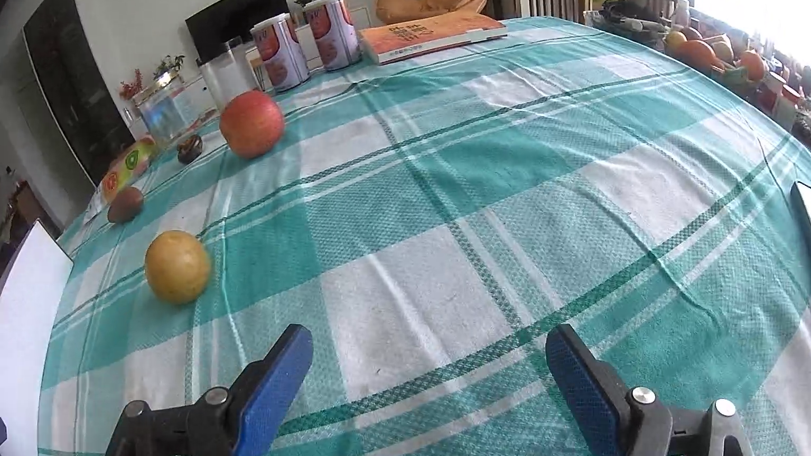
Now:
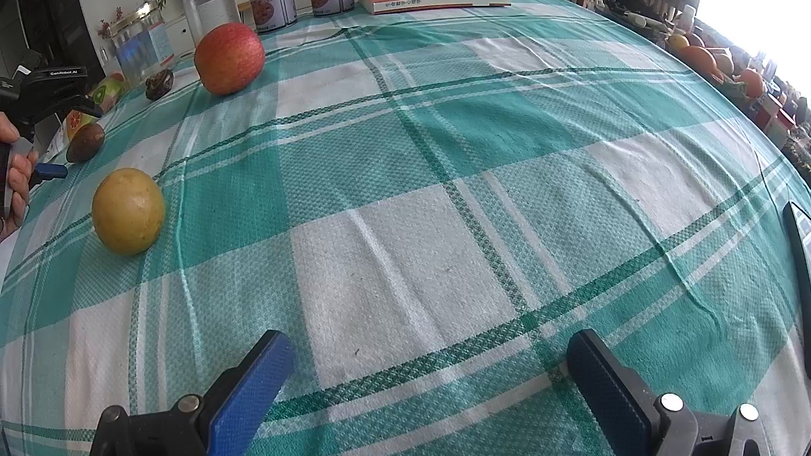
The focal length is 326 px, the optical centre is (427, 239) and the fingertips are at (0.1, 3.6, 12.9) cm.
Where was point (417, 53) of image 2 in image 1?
[421, 101]
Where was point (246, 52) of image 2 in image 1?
[267, 118]
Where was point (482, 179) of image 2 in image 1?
[481, 216]
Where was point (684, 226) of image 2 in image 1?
[679, 229]
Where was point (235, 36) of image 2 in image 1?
[255, 104]
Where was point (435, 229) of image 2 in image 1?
[441, 264]
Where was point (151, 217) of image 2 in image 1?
[199, 271]
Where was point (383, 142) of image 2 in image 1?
[394, 192]
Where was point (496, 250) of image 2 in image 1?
[494, 277]
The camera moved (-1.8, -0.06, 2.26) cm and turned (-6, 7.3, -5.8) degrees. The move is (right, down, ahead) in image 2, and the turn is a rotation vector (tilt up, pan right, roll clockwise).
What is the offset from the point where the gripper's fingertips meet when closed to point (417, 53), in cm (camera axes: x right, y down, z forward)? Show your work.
Same point in image 1: (421, 101)
Lens distortion: too large to triangulate
Estimated depth ≈ 25.5 cm
Right of the camera ≈ -0.9 cm
Down from the camera ≈ -16.4 cm
Offset = (right, down, depth) − fingertips = (-0.9, -16.4, 25.5) − (0.1, 3.6, 12.9) = (-1.0, -20.0, 12.6) cm
If I closed now, would that point be between the fingertips? no
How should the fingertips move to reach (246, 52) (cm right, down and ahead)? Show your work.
Same point in image 1: (267, 118)
Lens distortion: too large to triangulate
Estimated depth ≈ 20.5 cm
Right of the camera ≈ -14.9 cm
Down from the camera ≈ -15.4 cm
Offset = (right, down, depth) − fingertips = (-14.9, -15.4, 20.5) − (0.1, 3.6, 12.9) = (-15.0, -19.0, 7.6) cm
If I closed now, would that point be between the fingertips? no
